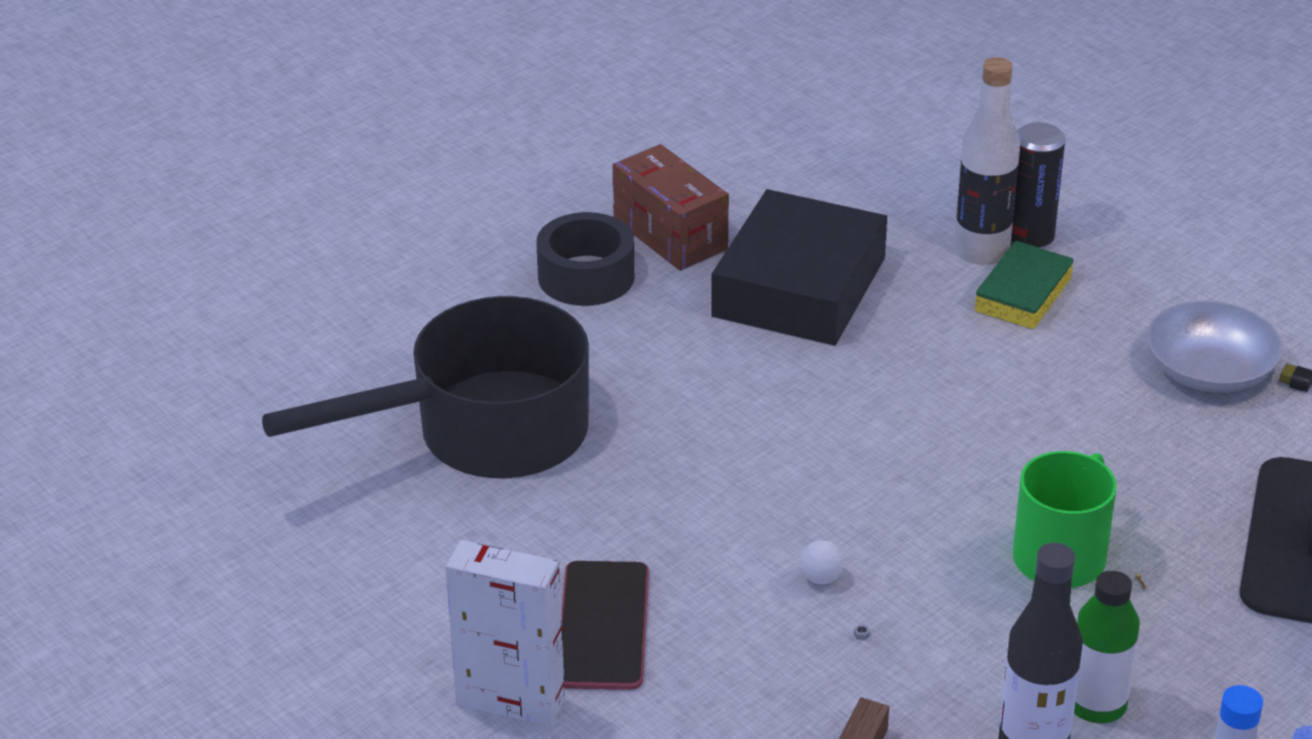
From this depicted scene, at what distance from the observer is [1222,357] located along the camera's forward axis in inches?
102.59

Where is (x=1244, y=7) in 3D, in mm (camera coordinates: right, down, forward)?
(725, -446, 3159)

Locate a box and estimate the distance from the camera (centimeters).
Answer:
(506, 632), 216.0 centimeters

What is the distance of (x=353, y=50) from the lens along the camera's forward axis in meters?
3.094

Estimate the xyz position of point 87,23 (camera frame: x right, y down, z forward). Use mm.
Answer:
(-698, -424, 3147)

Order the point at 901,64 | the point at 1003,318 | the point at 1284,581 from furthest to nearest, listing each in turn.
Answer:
the point at 901,64 → the point at 1003,318 → the point at 1284,581

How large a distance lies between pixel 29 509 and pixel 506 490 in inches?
17.88

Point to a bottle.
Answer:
(988, 172)

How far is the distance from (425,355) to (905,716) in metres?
0.617

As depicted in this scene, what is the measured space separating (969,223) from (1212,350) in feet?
0.949

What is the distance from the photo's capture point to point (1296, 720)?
87.20 inches

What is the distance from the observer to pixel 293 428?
2.363 m

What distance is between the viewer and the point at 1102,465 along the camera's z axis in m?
2.341

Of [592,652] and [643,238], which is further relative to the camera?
[643,238]

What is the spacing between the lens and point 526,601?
2129 millimetres

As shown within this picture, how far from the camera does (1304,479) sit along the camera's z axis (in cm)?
244.8

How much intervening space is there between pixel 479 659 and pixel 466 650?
14mm

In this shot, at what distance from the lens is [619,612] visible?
7.592ft
